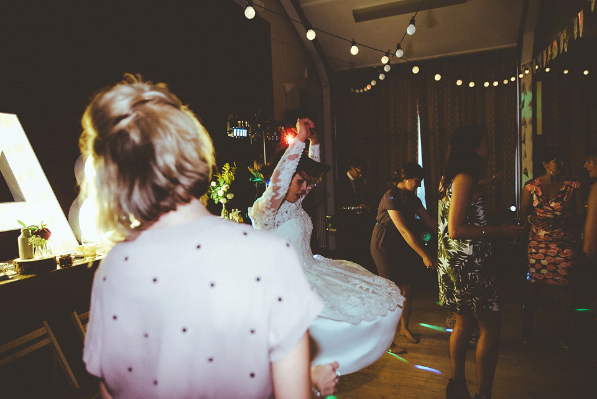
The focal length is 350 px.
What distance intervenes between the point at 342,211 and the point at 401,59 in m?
4.07

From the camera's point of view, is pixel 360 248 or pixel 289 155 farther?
pixel 360 248

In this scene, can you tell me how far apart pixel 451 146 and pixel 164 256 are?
80.1 inches

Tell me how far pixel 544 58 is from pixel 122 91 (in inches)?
233

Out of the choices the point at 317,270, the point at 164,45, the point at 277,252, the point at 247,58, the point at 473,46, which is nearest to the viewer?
the point at 277,252

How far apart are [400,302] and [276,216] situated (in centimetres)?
87

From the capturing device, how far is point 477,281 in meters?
2.17

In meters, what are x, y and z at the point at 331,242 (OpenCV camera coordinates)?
(0.76, 0.99, 8.06)

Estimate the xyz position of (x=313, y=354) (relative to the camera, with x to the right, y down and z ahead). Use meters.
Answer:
(0.07, 0.73, 1.65)

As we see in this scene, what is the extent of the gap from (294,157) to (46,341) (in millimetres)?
2203

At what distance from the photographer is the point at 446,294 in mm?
2334

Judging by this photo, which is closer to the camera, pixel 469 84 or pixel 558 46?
pixel 558 46

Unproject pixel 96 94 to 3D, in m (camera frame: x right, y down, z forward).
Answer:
(-0.45, -0.23, 0.78)

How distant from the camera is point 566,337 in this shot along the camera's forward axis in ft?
10.3

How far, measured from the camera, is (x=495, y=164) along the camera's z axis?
736 cm

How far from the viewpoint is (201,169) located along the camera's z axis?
76 centimetres

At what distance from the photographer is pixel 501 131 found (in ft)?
24.2

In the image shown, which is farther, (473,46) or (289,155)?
(473,46)

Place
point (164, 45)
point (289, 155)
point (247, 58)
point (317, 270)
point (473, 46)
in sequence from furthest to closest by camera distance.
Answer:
point (473, 46) → point (247, 58) → point (164, 45) → point (317, 270) → point (289, 155)

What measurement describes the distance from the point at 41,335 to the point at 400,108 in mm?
7626

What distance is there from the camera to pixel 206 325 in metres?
0.70

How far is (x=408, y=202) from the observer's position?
3258mm

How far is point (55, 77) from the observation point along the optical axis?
2.67 metres
